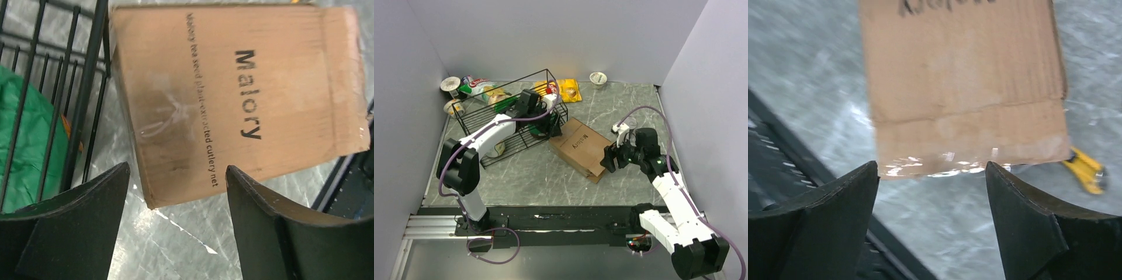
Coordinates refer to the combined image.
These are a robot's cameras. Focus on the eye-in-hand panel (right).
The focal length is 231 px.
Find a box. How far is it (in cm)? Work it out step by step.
Position in the image: (964, 76)
Opposite edges: (867, 90), (1064, 69)
Apparent size = sqrt((1064 - 867)^2 + (90 - 69)^2) = 198 px
True size: about 17.1 cm
Distance = focal length * true size / apparent size = 231 * 17.1 / 198 = 20.0 cm
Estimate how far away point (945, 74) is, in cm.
20.0
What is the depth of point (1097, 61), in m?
0.276
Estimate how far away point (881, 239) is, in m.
0.318
